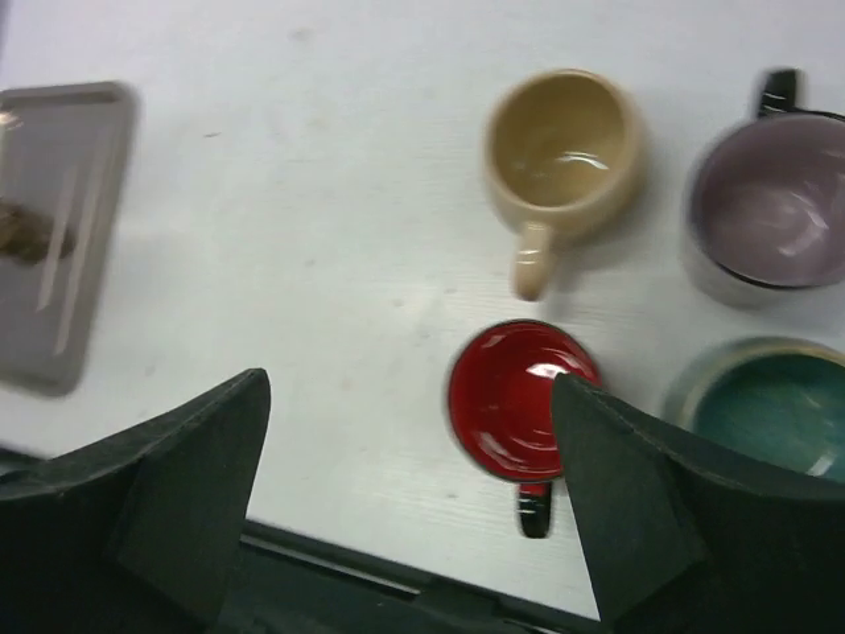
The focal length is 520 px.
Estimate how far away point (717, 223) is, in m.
0.325
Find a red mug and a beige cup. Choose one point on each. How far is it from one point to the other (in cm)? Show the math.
Red mug: at (506, 370), depth ≈ 33.8 cm
Beige cup: at (564, 145), depth ≈ 34.2 cm
Difference across the image ≈ 15.3 cm
Depth difference = 34.2 − 33.8 = 0.4 cm
Total distance = √(difference across the image² + depth difference²) = √(15.3² + 0.4²) = 15.3 cm
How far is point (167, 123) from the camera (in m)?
0.532
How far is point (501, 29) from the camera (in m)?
0.403
